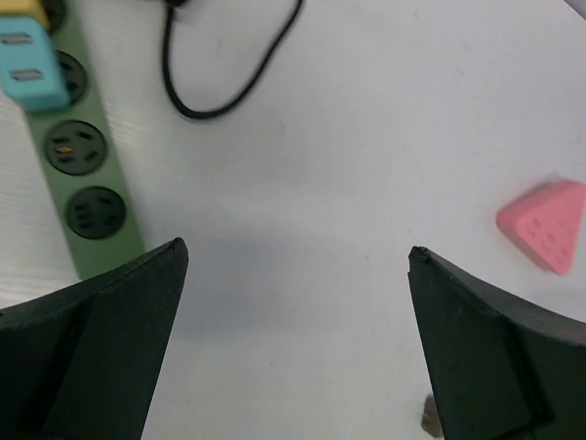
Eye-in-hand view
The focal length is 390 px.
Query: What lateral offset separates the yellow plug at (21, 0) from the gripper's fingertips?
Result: 147 mm to the left
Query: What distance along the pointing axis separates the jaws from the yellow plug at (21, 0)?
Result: 125 mm
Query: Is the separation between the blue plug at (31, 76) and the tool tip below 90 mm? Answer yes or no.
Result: No
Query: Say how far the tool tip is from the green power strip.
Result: 193 mm
